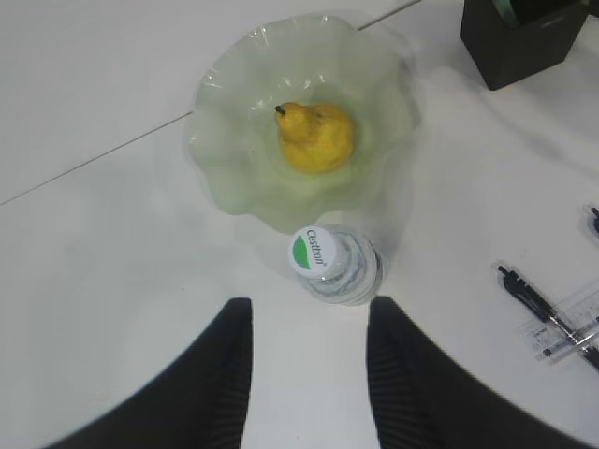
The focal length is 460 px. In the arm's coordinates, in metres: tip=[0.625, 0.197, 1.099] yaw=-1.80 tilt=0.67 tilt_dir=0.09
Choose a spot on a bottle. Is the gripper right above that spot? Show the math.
Bottle: pixel (335, 262)
Going straight down, the gripper lands at: (389, 333)
Offset right in the picture ≈ -0.018 m
Offset up in the picture ≈ 0.040 m
Picture right, in the arm's axes = (cos(yaw), sin(yaw)) = (cos(-1.80), sin(-1.80)) = (-0.227, -0.974)
Picture up, in the arm's axes = (-sin(yaw), cos(yaw)) = (0.974, -0.227)
Move = offset right · picture right + offset up · picture up = -0.018 · (-0.227, -0.974) + 0.040 · (0.974, -0.227) = (0.043, 0.008) m
Target = tip + move = (0.625, 0.197) + (0.043, 0.008) = (0.668, 0.205) m
Length of the move = √(0.043² + 0.008²) = 0.044 m
Lined up (within 0.02 m)? 0.044 ≥ 0.02, so no
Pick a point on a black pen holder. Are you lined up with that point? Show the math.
Black pen holder: pixel (508, 55)
Going straight down, the gripper lands at: (389, 333)
Offset right in the picture ≈ 0.112 m
Offset up in the picture ≈ 0.225 m
Picture right, in the arm's axes = (cos(yaw), sin(yaw)) = (cos(-1.80), sin(-1.80)) = (-0.227, -0.974)
Picture up, in the arm's axes = (-sin(yaw), cos(yaw)) = (0.974, -0.227)
Move = offset right · picture right + offset up · picture up = 0.112 · (-0.227, -0.974) + 0.225 · (0.974, -0.227) = (0.194, -0.160) m
Target = tip + move = (0.625, 0.197) + (0.194, -0.160) = (0.819, 0.037) m
Length of the move = √(0.194² + (-0.160)²) = 0.251 m
Lined up (within 0.02 m)? 0.251 ≥ 0.02, so no
